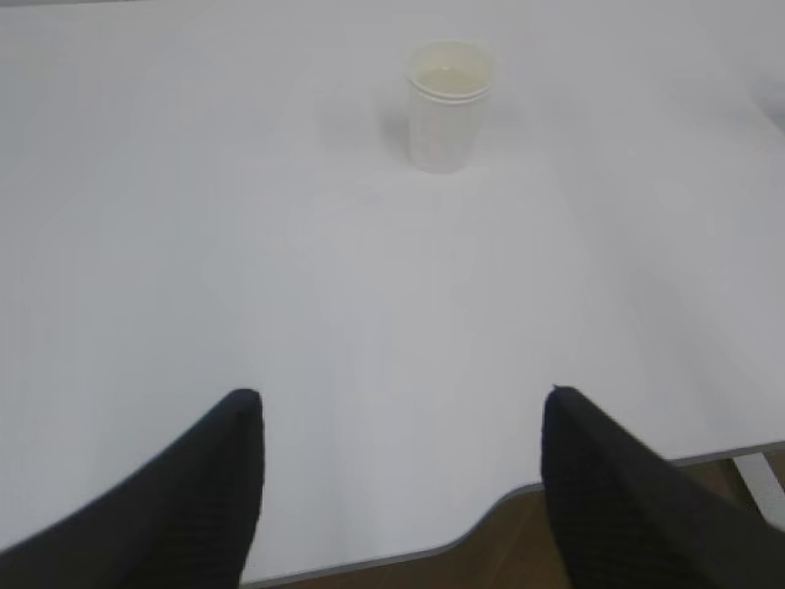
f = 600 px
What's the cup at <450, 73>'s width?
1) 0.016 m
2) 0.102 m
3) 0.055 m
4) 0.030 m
3
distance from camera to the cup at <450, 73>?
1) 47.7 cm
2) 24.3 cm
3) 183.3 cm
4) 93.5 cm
1
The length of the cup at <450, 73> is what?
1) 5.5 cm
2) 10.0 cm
2
